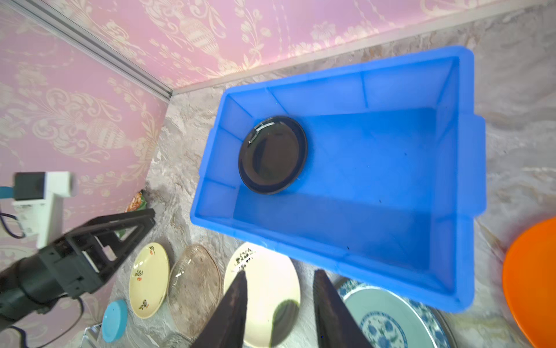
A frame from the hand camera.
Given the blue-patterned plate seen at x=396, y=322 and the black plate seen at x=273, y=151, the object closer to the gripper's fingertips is the blue-patterned plate.
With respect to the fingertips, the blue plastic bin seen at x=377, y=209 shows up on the right side of the frame.
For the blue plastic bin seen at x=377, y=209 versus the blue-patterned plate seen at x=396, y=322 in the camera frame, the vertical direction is up.
